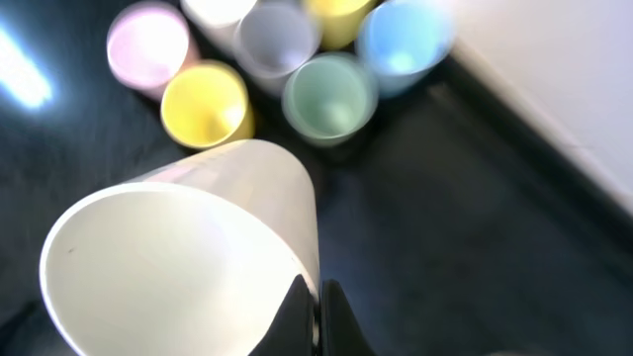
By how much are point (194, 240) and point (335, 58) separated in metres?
0.221

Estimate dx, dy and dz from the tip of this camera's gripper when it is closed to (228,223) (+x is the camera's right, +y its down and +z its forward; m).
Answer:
(-0.039, -0.015, 0.048)

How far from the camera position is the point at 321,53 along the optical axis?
1.201 ft

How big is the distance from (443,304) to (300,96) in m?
0.262

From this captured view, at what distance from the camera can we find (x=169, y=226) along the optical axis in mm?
121

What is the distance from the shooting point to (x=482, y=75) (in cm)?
33.1

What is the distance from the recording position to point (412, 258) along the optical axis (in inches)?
13.72

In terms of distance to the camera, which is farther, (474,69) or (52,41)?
(52,41)

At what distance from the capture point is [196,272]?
126 mm

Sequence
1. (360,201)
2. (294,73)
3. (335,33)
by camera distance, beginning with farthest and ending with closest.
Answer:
1. (360,201)
2. (335,33)
3. (294,73)

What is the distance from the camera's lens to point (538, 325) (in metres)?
0.335

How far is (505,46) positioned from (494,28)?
0.023 meters

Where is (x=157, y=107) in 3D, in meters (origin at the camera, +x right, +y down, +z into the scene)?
(-0.187, -0.088, 0.383)

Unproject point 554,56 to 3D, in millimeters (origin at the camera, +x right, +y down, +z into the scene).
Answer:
(239, -124, 320)

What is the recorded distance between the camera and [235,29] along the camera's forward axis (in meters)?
0.318

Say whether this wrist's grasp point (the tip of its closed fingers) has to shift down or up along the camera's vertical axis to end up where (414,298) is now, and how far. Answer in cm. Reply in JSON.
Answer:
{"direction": "down", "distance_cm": 9.0}

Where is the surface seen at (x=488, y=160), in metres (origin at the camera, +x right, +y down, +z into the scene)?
(0.192, -0.023, 0.358)

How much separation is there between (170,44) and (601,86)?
42.2 centimetres

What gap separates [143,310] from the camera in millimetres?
104

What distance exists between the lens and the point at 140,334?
0.328 ft

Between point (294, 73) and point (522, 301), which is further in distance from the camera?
point (522, 301)

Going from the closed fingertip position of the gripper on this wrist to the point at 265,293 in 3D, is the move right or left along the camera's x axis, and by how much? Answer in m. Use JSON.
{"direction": "left", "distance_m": 0.020}

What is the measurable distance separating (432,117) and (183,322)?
0.335 meters

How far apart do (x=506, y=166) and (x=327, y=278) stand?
0.232 m

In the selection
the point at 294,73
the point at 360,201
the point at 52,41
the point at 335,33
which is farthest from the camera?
the point at 52,41

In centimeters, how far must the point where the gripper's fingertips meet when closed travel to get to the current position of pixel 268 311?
3.2

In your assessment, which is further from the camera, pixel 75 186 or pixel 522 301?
pixel 75 186
